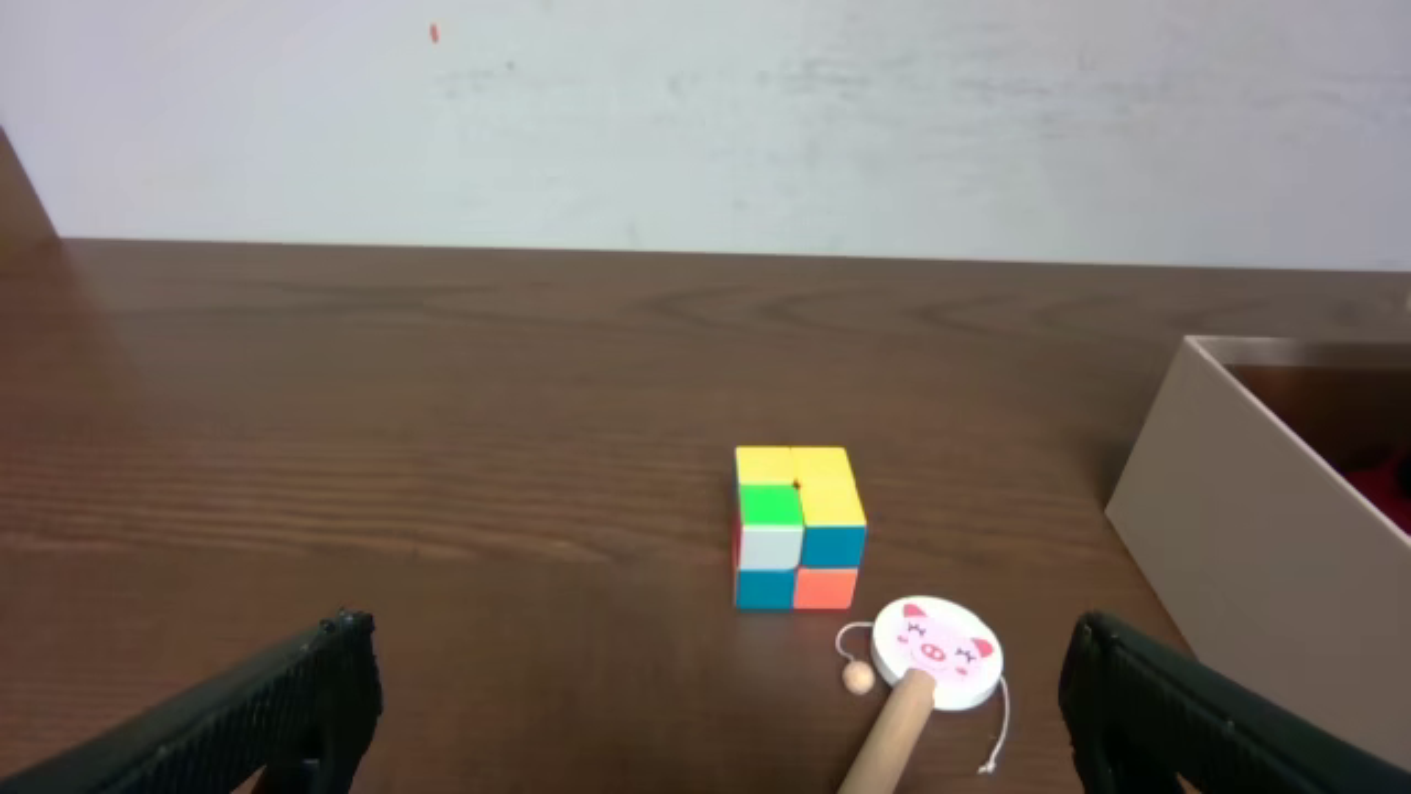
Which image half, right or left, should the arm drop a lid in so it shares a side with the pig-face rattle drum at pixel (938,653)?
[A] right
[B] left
[A]
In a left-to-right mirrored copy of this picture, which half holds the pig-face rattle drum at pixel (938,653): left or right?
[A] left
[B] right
[A]
